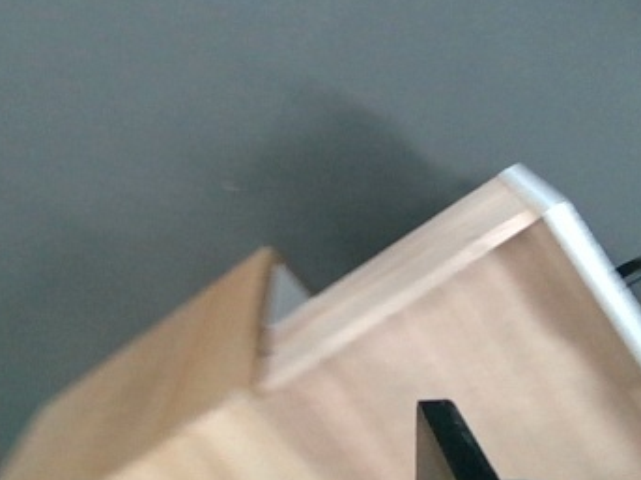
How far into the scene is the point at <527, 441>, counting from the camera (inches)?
About 19.3in.

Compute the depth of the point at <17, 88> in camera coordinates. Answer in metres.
About 0.528m.

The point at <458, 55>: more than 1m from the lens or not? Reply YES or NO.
NO.

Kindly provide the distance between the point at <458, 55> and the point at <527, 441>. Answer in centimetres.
About 26.5cm.

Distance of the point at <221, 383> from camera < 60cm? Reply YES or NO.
YES.

